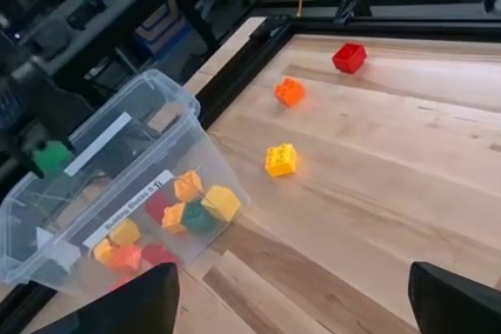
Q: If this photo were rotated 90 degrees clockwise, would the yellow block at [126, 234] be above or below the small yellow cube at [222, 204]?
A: Above
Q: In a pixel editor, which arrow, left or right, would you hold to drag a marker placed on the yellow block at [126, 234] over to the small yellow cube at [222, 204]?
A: Right
